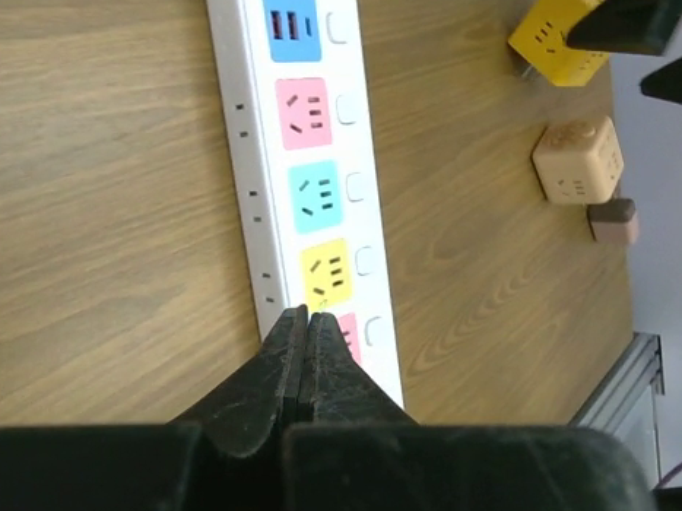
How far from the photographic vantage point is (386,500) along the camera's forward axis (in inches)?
1.25

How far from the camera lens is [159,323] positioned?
0.876 ft

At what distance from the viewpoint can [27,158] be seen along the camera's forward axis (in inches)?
8.77

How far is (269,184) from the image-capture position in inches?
10.74

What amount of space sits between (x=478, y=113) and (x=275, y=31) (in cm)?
22.6

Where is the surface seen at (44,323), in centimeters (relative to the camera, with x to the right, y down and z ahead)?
(-12.1, 2.8, 23.1)

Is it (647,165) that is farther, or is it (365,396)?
(647,165)

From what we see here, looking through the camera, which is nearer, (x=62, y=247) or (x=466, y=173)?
(x=62, y=247)

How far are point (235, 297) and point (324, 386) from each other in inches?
8.27

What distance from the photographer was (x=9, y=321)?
0.221m

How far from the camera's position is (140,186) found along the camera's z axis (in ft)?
0.844

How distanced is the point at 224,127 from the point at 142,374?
0.126 m

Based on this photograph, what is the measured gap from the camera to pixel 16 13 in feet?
0.716

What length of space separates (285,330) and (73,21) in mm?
184

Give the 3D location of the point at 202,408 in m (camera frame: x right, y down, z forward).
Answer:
(-0.021, 0.023, 0.085)

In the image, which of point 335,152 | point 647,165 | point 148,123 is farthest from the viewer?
point 647,165

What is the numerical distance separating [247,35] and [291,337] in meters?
0.184

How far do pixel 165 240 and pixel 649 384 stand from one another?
722 millimetres

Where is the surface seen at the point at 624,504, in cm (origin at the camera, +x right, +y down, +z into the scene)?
(1.6, 1.4, 3.2)

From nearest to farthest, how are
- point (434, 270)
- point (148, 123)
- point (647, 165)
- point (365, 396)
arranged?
point (365, 396) < point (148, 123) < point (434, 270) < point (647, 165)

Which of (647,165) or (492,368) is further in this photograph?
(647,165)

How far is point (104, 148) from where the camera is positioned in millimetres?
245

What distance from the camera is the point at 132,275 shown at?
0.840 feet
